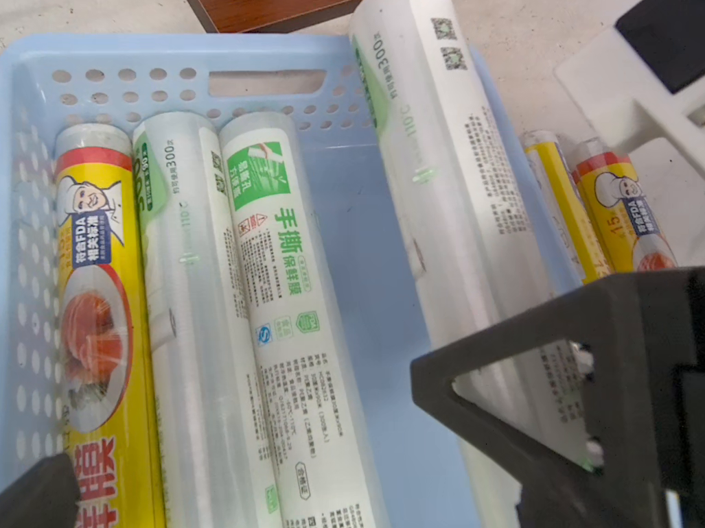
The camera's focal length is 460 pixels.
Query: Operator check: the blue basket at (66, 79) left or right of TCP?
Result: left
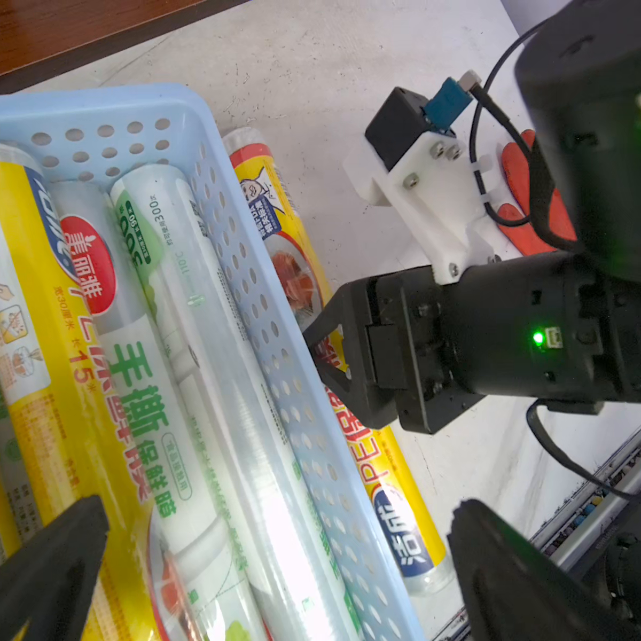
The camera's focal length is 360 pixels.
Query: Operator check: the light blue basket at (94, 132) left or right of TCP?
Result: left
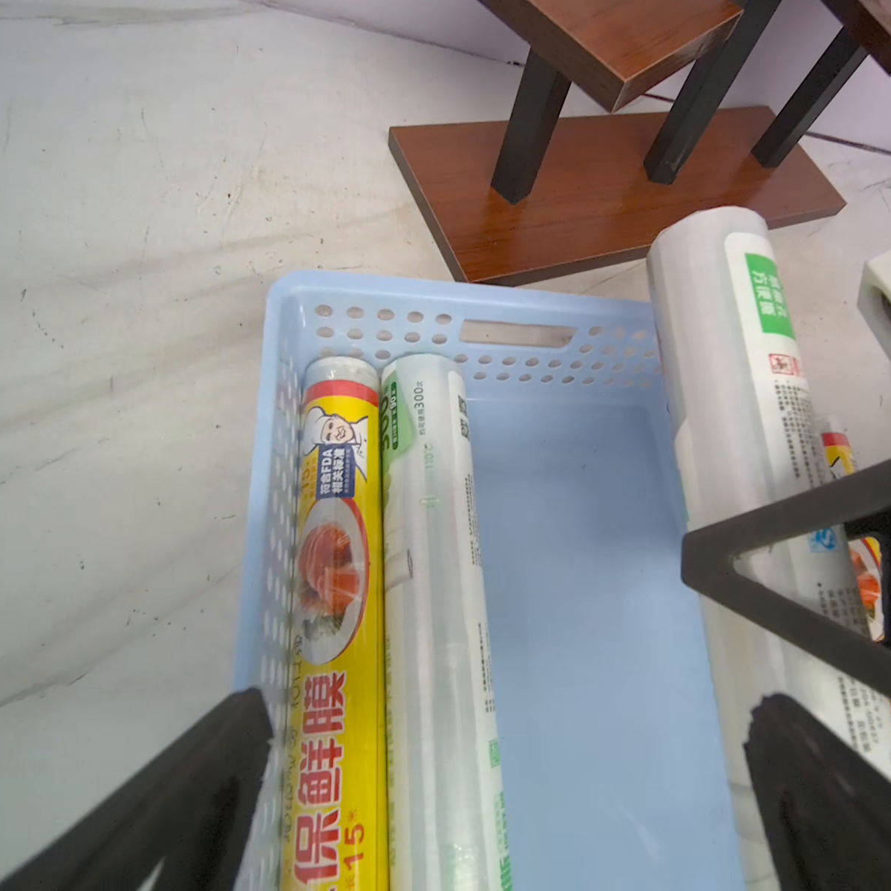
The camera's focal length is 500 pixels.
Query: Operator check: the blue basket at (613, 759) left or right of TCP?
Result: right
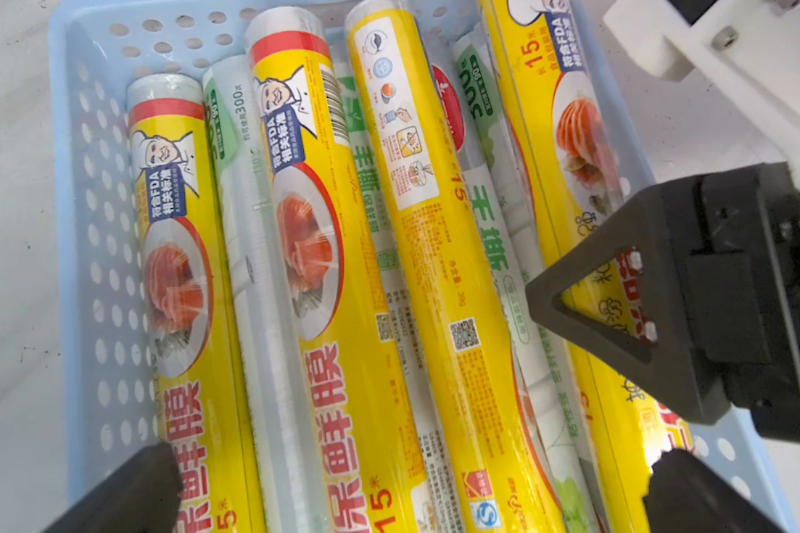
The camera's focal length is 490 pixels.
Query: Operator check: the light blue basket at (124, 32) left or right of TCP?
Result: left
